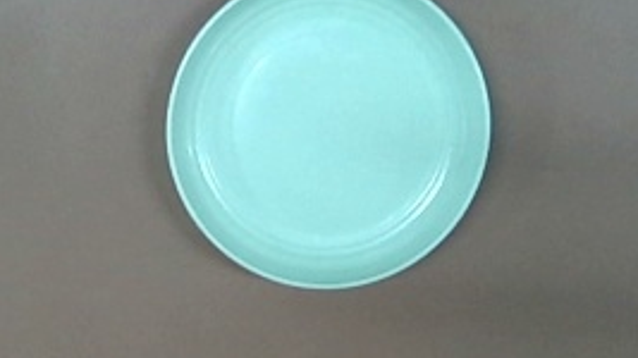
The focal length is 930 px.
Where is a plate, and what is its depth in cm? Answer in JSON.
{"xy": [328, 115], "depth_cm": 58.5}
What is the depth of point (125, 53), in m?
0.585
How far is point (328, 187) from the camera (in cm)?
59.4
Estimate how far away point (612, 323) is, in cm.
61.7
